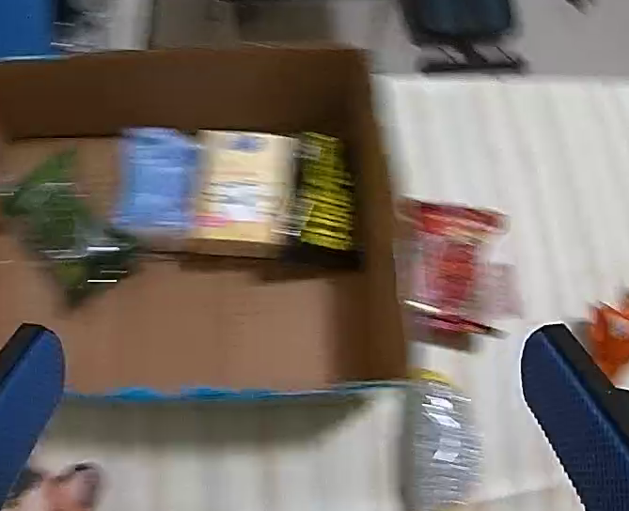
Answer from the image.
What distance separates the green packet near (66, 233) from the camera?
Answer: The camera is 40.7 centimetres from the green packet near (66, 233).
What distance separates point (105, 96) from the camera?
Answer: The camera is 43.7 centimetres from point (105, 96).
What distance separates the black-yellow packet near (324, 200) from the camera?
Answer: The camera is 44.1 centimetres from the black-yellow packet near (324, 200).
